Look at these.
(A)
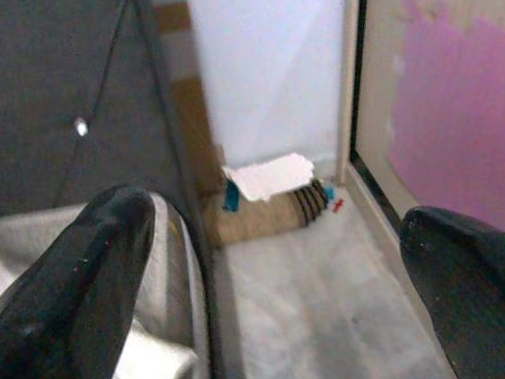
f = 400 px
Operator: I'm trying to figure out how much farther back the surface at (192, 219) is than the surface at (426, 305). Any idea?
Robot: 67.7 centimeters
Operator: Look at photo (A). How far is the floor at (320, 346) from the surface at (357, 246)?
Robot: 30.6 centimeters
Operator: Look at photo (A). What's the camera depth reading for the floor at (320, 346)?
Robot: 89.0 centimeters
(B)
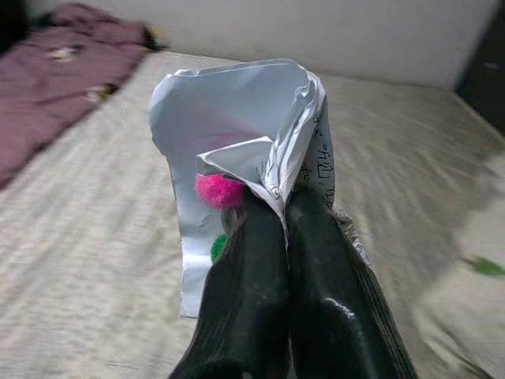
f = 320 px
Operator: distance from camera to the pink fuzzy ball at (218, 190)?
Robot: 10.3 centimeters
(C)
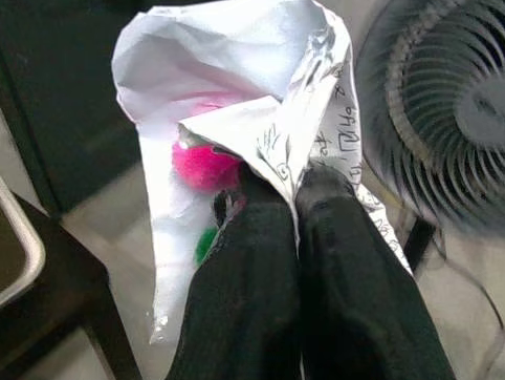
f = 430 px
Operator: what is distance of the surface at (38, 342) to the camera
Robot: 45.9 centimeters
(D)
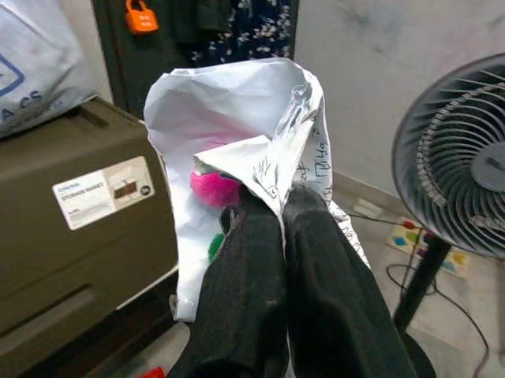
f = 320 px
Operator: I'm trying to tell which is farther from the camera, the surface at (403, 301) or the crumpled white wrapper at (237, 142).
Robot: the surface at (403, 301)
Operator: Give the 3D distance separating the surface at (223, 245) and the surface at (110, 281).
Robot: 35.4 centimeters
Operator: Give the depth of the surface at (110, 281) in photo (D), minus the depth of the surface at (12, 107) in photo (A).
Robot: -18.8 centimeters
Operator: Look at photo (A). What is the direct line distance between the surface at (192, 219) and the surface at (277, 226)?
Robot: 39.8 centimeters
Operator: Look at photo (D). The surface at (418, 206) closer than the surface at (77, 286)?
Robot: no
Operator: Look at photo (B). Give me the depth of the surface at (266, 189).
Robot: 8.4 centimeters
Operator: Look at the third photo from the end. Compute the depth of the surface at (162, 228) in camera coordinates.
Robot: 59.2 centimeters
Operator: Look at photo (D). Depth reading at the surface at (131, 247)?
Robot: 38.1 centimeters
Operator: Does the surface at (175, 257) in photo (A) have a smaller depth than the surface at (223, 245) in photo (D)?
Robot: no
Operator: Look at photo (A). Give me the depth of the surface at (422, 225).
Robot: 9.1 centimeters
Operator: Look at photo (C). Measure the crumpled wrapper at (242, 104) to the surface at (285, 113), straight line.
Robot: 1.1 centimeters
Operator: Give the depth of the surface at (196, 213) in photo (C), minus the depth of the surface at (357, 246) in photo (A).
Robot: -97.0 centimeters
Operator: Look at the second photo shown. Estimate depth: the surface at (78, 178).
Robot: 67.5 centimeters
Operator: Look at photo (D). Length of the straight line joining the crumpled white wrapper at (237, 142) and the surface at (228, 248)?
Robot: 4.6 centimeters
